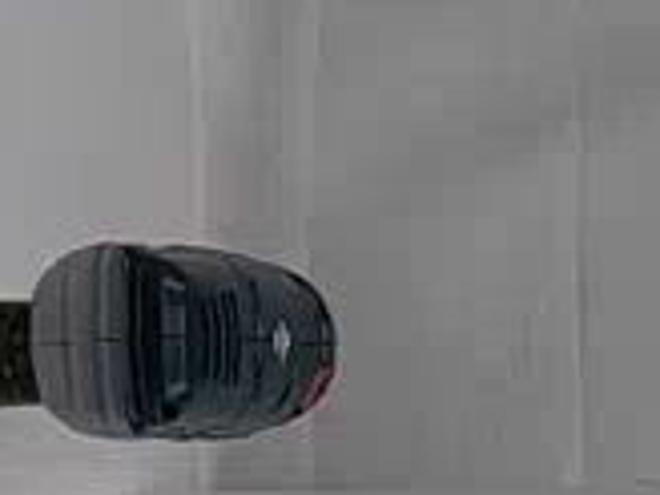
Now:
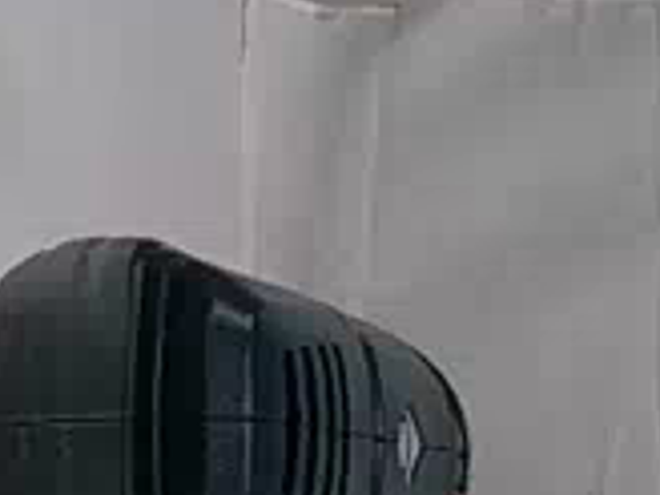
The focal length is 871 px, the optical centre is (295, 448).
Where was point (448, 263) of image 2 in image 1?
[385, 150]
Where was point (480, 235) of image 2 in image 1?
[415, 122]
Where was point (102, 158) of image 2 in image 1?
[60, 83]
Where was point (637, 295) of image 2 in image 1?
[559, 177]
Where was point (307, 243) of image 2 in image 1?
[253, 134]
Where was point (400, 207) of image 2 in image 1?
[339, 96]
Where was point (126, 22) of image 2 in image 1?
out of view
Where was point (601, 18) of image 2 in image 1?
out of view
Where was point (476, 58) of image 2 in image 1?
out of view
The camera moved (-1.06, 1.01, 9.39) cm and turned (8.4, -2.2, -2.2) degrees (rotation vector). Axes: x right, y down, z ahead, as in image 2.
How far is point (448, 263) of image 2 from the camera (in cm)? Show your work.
In image 1: (385, 150)
Lens distortion: small
Without the rotation = (385, 150) rotated by (-8.4, 2.2, 2.2) degrees = (424, 290)
Shift in y = 290 - 263 = 27 px
Pixels from centre = 290 - 448 = -158 px
Depth = (focal length * move down - pixels from centre * move ahead) / shift = (871 * 1.01 - (-158) * 9.39) / 27 = (879.71 - (-1483.62)) / 27 = 2363.33 / 27 = 87.5 cm
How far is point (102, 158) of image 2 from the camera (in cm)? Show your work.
In image 1: (60, 83)
Lens distortion: small
Without the rotation = (60, 83) rotated by (-8.4, 2.2, 2.2) degrees = (117, 220)
Shift in y = 220 - 158 = 62 px
Pixels from centre = 220 - 448 = -228 px
Depth = (focal length * move down - pixels from centre * move ahead) / shift = (871 * 1.01 - (-228) * 9.39) / 62 = (879.71 - (-2140.92)) / 62 = 3020.63 / 62 = 48.7 cm
